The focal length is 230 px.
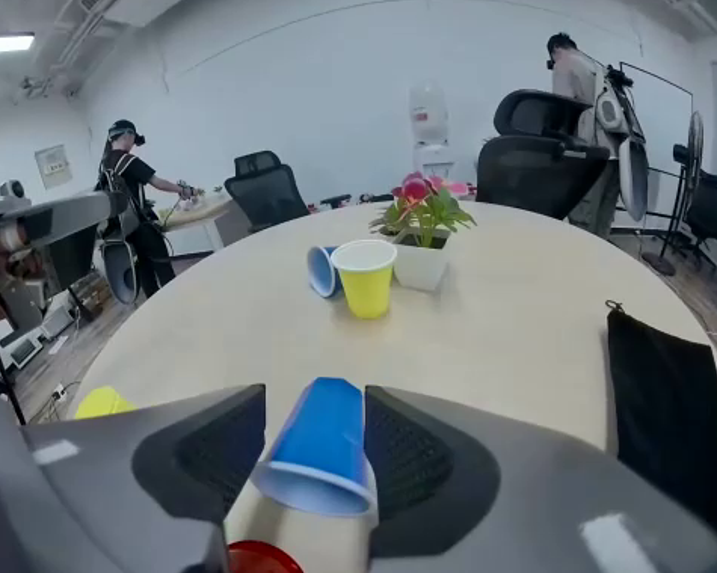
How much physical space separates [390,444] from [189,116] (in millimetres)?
2851

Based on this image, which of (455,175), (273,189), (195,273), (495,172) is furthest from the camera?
(455,175)

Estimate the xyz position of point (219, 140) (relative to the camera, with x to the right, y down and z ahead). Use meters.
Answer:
(-1.313, -1.440, 1.707)

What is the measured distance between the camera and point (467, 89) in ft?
4.682

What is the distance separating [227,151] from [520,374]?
8.332 ft

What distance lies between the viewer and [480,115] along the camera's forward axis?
1531 mm

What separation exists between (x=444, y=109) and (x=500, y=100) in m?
0.592

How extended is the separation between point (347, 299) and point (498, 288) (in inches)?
8.12

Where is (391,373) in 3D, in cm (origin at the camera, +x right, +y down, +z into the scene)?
(3.3, 8.2, 21.2)

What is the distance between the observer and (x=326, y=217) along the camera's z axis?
2.160 ft

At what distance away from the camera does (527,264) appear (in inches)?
13.19

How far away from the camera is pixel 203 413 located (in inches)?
2.47

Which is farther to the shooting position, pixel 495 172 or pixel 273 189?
pixel 273 189

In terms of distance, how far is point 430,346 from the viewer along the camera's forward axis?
23.4cm

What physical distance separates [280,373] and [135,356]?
246mm

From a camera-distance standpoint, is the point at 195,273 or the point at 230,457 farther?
the point at 195,273

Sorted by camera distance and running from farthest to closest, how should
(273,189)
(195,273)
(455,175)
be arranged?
(455,175)
(273,189)
(195,273)

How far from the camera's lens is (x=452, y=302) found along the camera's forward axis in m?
0.286

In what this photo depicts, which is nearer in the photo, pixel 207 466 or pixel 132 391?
pixel 207 466

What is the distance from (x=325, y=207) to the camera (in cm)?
192.1

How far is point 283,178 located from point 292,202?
0.663ft

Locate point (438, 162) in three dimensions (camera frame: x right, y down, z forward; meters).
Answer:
(0.629, -0.924, 1.574)

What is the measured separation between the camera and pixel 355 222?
1.917ft
